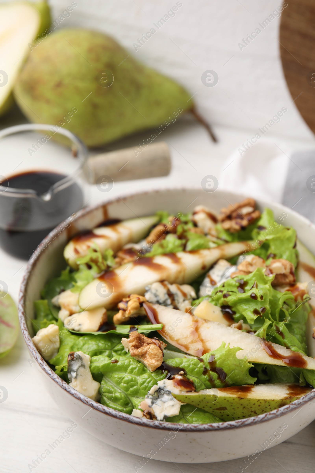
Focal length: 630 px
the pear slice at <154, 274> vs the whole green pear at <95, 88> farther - The whole green pear.
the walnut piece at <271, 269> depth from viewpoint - 0.282 metres.
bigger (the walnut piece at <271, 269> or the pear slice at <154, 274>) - The pear slice.
